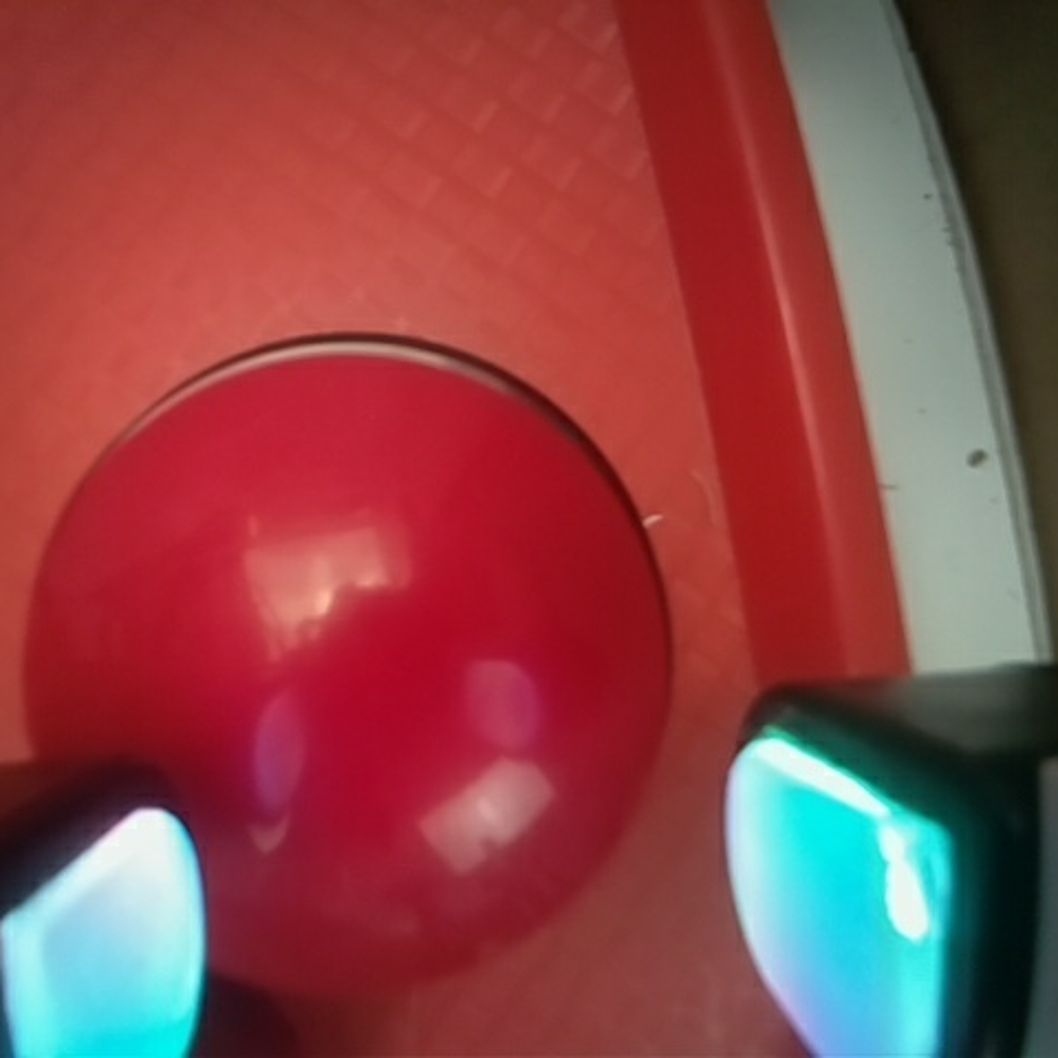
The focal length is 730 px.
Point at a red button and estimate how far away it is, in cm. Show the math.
Pixel: (353, 664)
Edges: (154, 411), (567, 898)
Size in pixels = sqrt((567 - 154)^2 + (898 - 411)^2) = 639 px
Actual size: about 7.1 cm
Depth = focal length * actual size / size in pixels = 730 * 7.1 / 639 = 8.1 cm
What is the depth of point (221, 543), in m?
0.074
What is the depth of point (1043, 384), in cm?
12.1
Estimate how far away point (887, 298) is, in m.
0.127
